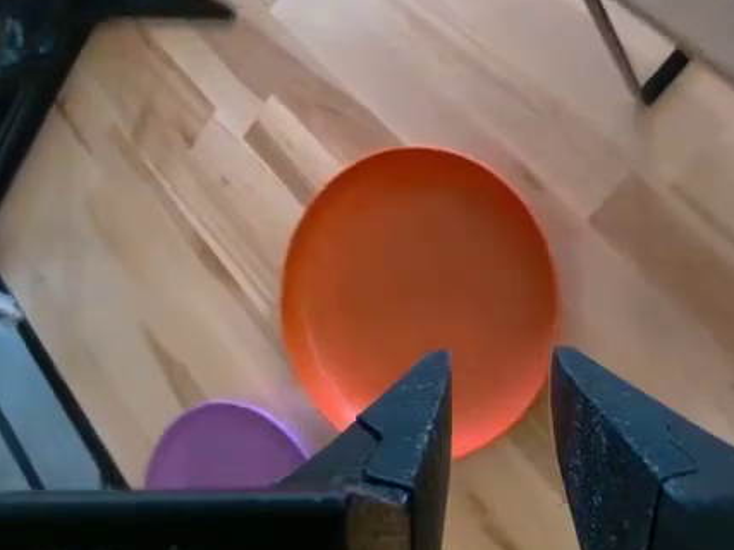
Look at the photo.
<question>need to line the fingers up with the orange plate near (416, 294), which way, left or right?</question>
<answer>Left.</answer>
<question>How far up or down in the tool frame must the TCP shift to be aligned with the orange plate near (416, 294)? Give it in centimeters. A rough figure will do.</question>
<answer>9 centimeters down.</answer>
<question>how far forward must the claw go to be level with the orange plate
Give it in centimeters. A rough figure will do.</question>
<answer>25 centimeters.</answer>
